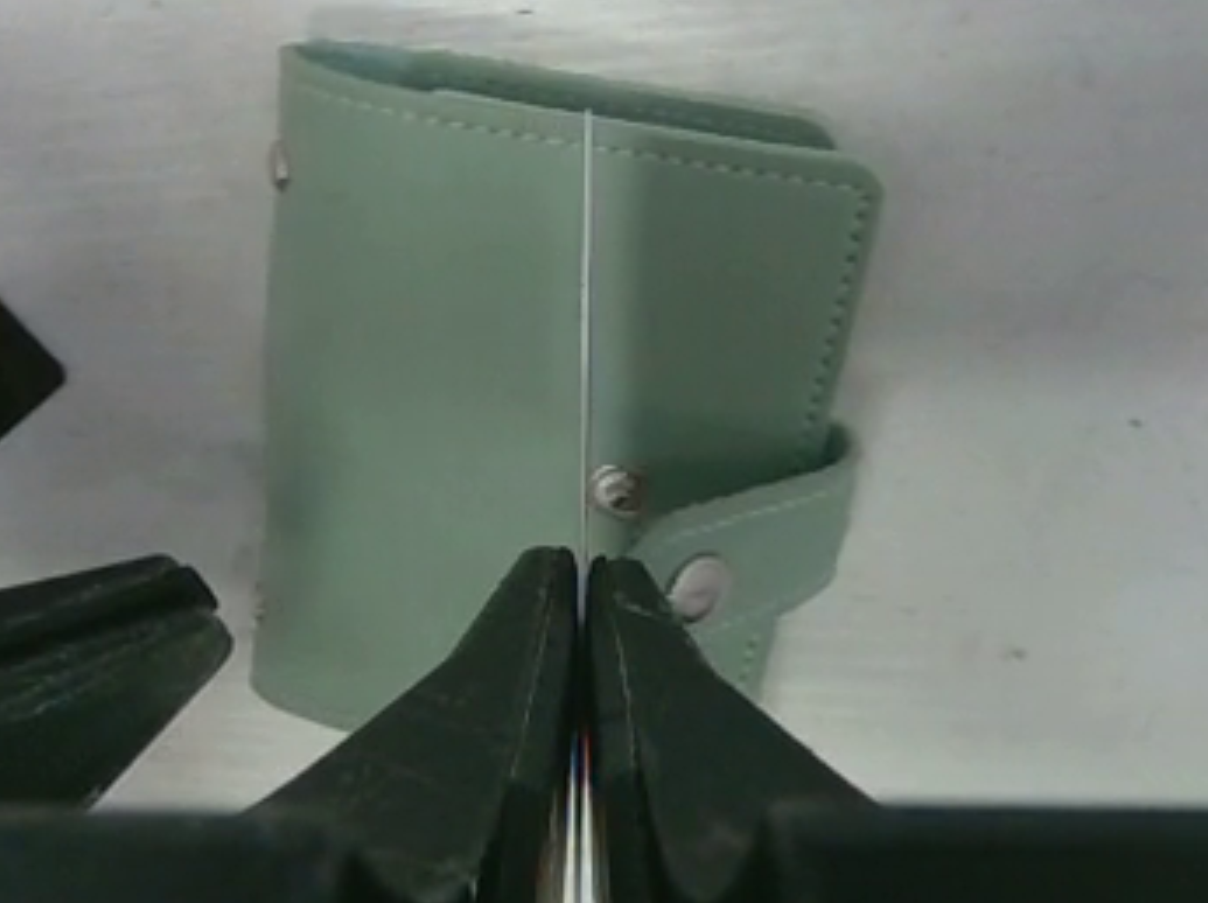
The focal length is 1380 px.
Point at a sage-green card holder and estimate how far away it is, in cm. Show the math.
Location: (439, 446)
Edge pixels: (267, 380), (830, 412)
Span in the image = √((830 - 267)² + (412 - 380)²) = 564 px
Actual span ≈ 8.2 cm
Depth = focal length × actual span / span in the image = 1380 × 8.2 / 564 = 20.1 cm
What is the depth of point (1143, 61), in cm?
17.3
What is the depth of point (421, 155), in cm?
18.2
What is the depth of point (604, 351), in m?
0.19
